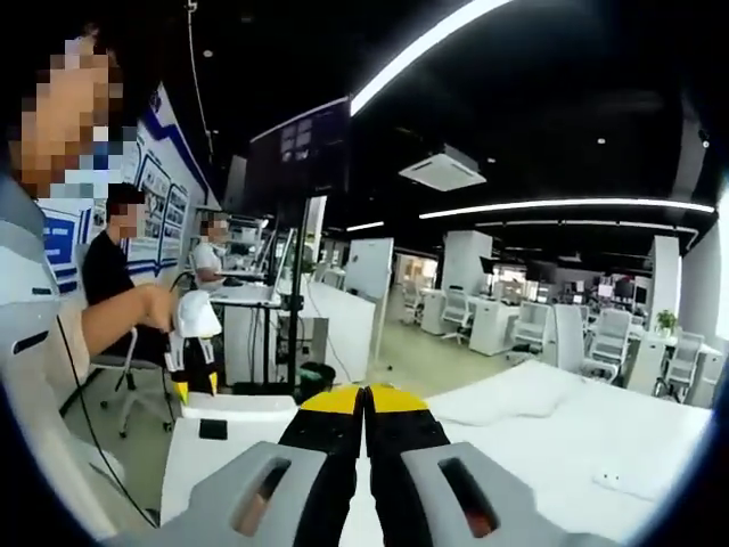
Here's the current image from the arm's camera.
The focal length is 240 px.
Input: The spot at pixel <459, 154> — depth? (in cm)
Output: around 260.6 cm
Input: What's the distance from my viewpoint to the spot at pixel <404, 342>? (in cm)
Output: around 350.3 cm
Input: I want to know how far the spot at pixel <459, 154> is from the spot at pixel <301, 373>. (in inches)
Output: around 117.5 in
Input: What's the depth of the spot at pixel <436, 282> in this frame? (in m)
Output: around 4.968 m
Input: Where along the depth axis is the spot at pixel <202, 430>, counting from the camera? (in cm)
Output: around 26.7 cm
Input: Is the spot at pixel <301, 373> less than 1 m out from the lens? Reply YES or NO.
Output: NO
